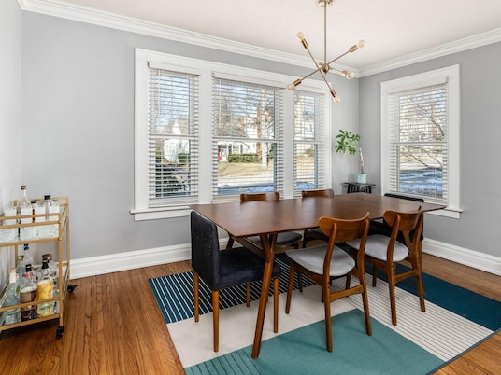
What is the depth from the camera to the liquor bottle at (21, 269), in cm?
213.0
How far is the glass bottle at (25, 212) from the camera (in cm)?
211.1
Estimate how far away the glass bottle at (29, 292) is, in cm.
206.6
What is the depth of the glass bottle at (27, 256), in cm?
226.2
